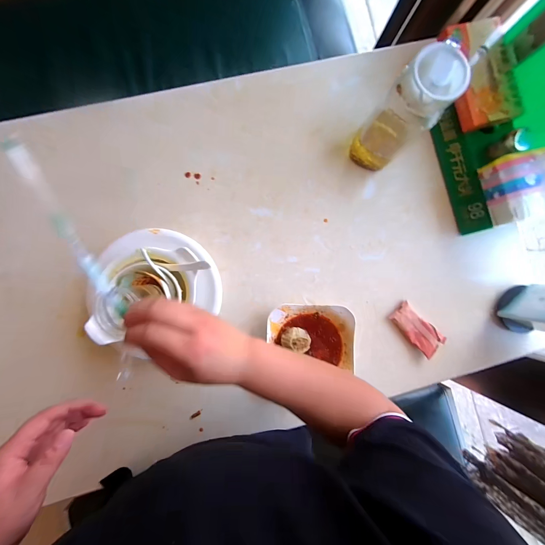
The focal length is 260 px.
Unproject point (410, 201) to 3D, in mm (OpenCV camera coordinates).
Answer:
(282, -145, 526)

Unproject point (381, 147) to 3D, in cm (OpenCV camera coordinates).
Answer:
(19.7, -22.7, 46.9)

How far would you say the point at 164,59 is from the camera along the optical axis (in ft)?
2.59

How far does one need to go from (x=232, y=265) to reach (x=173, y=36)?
0.80 meters

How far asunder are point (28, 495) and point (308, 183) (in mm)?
551

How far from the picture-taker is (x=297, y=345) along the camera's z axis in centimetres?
46.3

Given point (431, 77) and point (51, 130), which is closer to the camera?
point (431, 77)

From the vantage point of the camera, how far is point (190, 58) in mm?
799

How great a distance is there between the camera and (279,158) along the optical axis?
19.96 inches

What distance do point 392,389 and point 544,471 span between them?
0.36 m

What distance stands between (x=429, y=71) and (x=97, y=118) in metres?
0.56

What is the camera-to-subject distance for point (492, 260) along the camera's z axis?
54.5cm

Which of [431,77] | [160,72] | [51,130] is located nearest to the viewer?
[431,77]

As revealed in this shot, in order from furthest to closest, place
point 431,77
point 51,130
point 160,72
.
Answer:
point 160,72 → point 51,130 → point 431,77

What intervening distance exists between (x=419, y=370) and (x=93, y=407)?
0.55 m

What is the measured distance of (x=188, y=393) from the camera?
0.50 meters

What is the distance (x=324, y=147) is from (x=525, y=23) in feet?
1.28

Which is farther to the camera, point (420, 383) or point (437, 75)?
point (420, 383)

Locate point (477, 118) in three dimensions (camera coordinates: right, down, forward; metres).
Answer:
(0.383, -0.289, 0.483)

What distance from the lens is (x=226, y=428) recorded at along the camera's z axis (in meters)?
0.50

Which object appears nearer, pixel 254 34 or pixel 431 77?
pixel 431 77

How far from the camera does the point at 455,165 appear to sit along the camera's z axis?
1.708 ft

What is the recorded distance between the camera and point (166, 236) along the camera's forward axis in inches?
17.97
